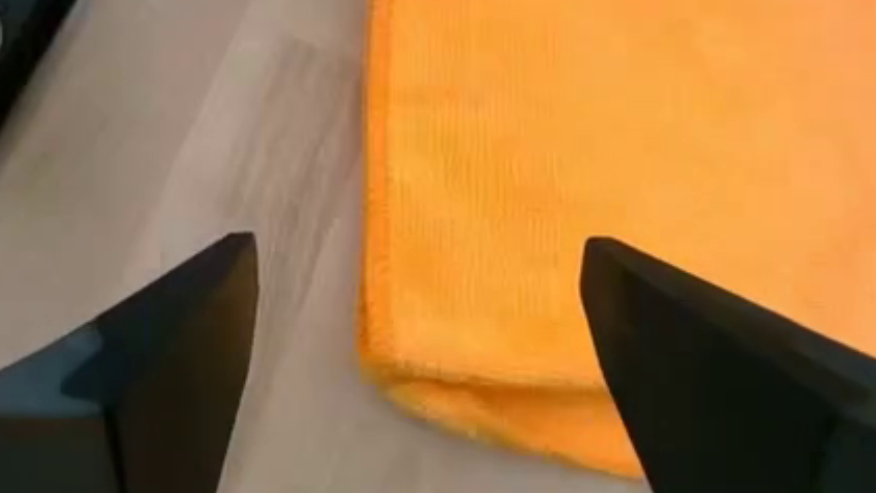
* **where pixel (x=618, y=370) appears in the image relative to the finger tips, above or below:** below
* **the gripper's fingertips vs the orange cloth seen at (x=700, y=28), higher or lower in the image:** lower
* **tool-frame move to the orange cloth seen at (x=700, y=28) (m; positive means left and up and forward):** -0.10, +0.02, +0.12
